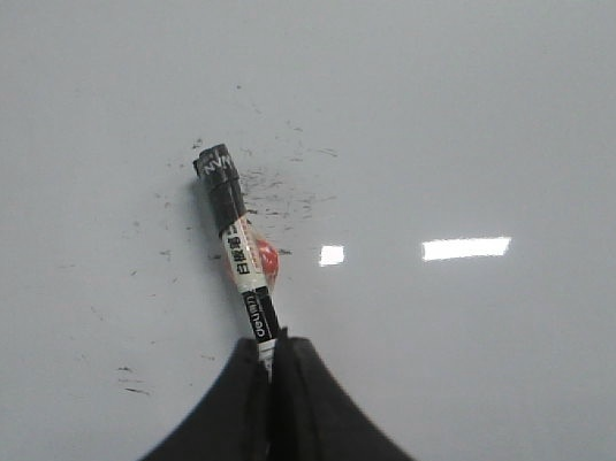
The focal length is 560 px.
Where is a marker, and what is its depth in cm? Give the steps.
Position in the image: (218, 173)
Endpoints: (229, 261), (258, 251)
Size in pixels = √((258 - 229)² + (261 - 251)²) = 31 px
Actual size ≈ 1.4 cm
Distance from the camera = focal length · actual size / size in pixels = 560 · 1.4 / 31 = 25.3 cm
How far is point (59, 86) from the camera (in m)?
0.33
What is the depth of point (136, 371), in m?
0.32
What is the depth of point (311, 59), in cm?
33.3
